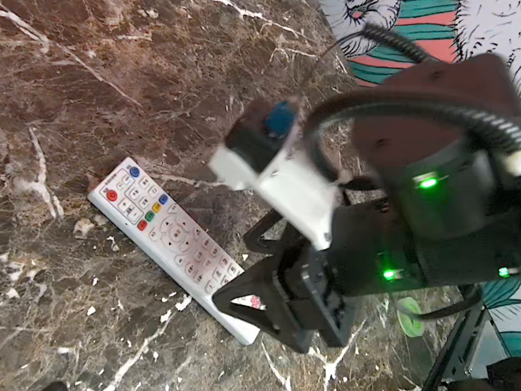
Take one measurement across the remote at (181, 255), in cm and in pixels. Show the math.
Physical span ≈ 4.8 cm
Edges: (166, 272), (204, 231)
Span in pixels = √((204 − 166)² + (272 − 231)²) = 56 px
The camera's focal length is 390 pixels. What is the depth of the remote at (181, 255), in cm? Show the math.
Depth = focal length × physical span / span in pixels = 390 × 4.8 / 56 = 33.4 cm
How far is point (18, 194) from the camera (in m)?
0.28
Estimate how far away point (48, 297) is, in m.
0.27
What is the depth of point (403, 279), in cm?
23.2
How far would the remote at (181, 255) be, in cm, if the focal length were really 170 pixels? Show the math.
Depth = focal length × physical span / span in pixels = 170 × 4.8 / 56 = 14.6 cm
